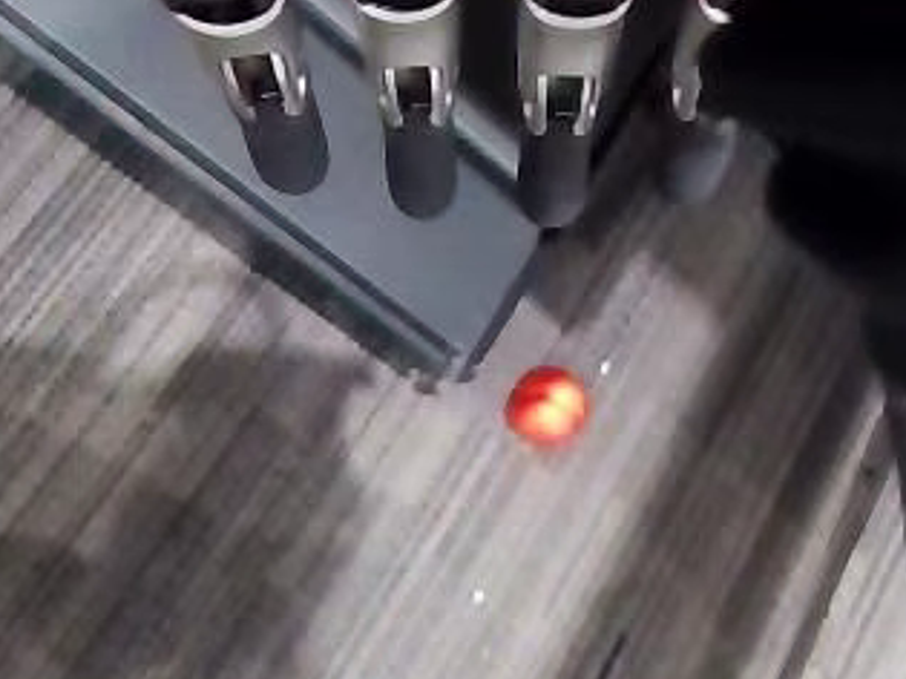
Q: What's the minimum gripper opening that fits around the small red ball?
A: about 6.5 cm
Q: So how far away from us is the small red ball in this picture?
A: about 65.4 cm
